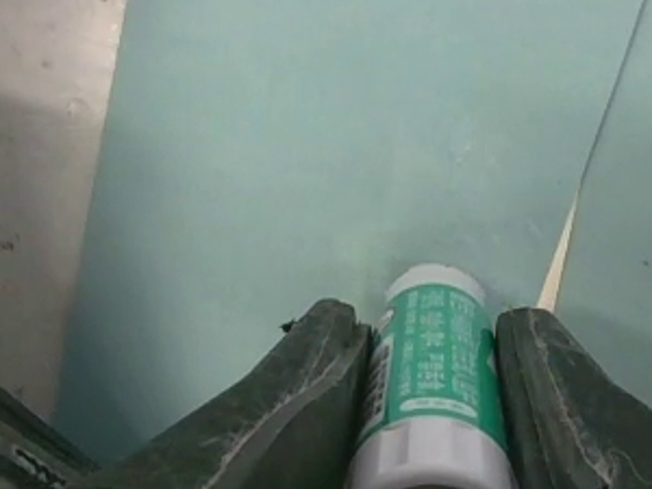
distance the surface at x=316, y=46 to the surface at x=216, y=370: 6 cm
the surface at x=570, y=394 depth: 10 cm
camera proximity the surface at x=218, y=466 vs the surface at x=316, y=46: the surface at x=218, y=466
camera depth of the surface at x=216, y=370: 18 cm
the surface at x=470, y=379 depth value: 12 cm
distance between the surface at x=570, y=394 and the surface at x=218, y=466: 4 cm
the surface at x=40, y=427 camera distance: 16 cm
lens-to-surface at x=335, y=314 distance: 14 cm
